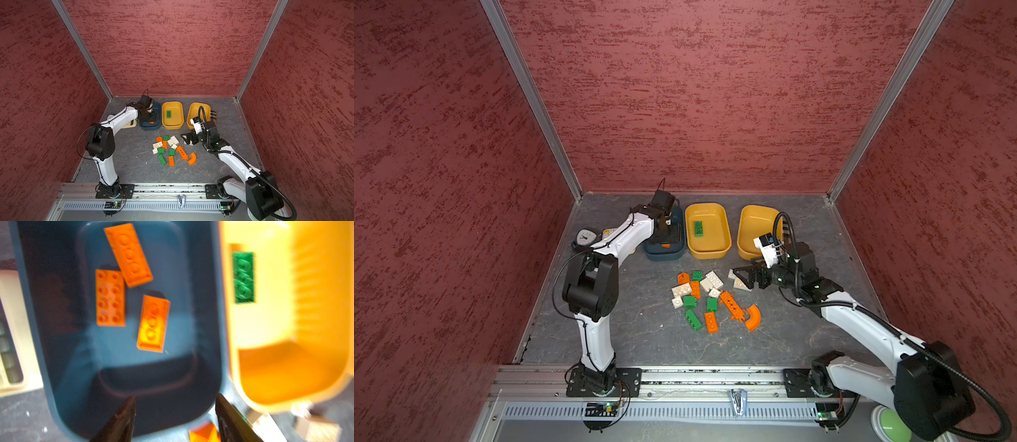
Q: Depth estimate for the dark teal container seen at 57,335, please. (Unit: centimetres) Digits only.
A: 11.6
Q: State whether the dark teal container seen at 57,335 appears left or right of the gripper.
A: left
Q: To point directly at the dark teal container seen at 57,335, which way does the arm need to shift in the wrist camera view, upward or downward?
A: up
